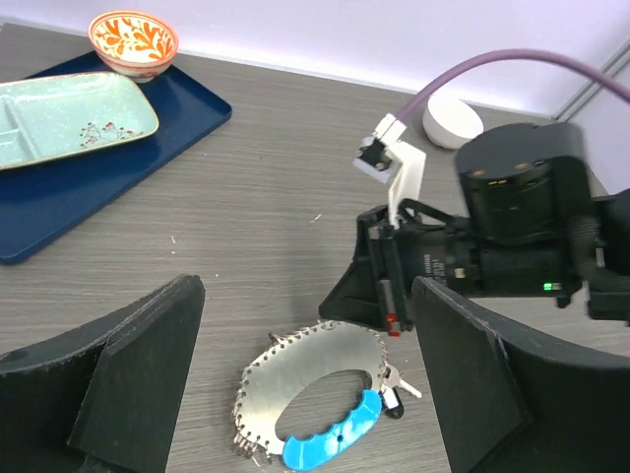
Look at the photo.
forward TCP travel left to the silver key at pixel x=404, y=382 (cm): 7
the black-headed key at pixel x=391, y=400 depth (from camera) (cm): 41
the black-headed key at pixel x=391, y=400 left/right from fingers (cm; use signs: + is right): 8
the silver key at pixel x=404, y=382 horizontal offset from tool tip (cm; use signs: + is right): 10
